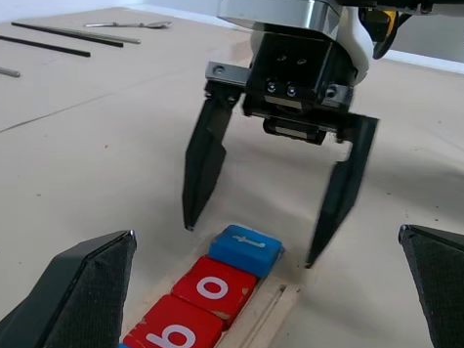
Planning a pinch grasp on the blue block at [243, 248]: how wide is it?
3.1 cm
